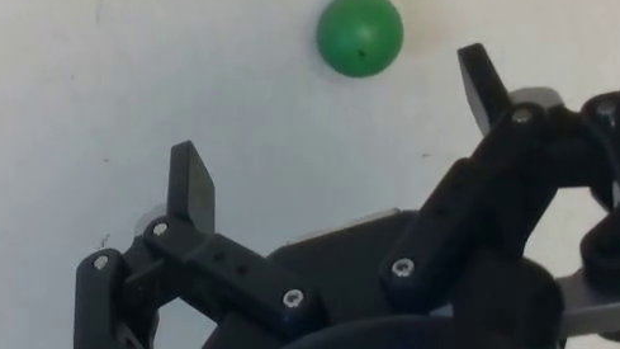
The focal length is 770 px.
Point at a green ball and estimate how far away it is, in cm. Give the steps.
Location: (359, 31)
Opposite edges: (328, 65), (391, 1)
Span in pixels = sqrt((391 - 328)^2 + (65 - 1)^2) = 90 px
Actual span: about 4.4 cm
Depth = focal length * actual span / span in pixels = 770 * 4.4 / 90 = 37.6 cm
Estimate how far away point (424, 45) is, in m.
0.424
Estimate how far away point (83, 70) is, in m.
0.455
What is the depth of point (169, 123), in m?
0.472
